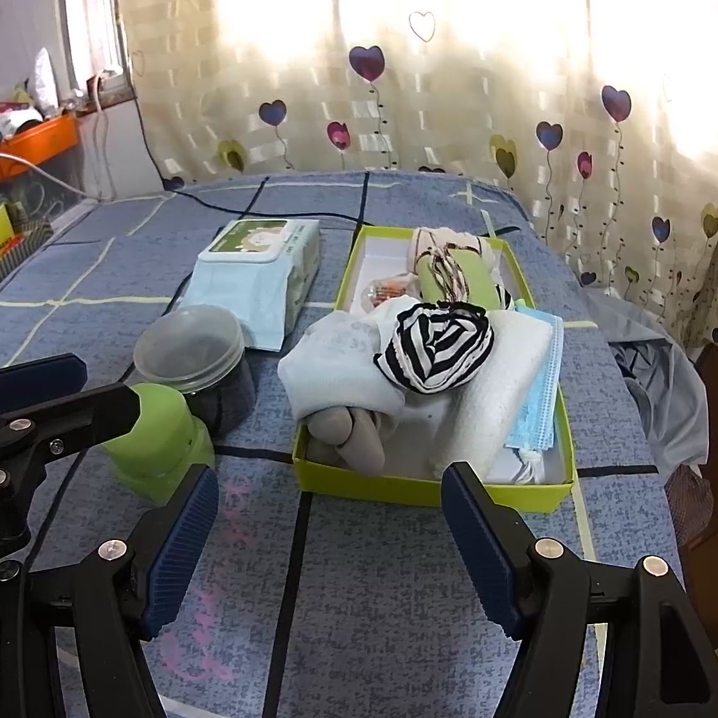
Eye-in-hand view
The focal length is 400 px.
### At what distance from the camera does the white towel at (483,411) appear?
19.3 centimetres

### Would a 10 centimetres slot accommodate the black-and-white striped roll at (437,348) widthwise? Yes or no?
yes

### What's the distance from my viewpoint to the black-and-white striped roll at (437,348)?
20.2 centimetres

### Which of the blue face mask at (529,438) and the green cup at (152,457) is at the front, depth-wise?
the green cup

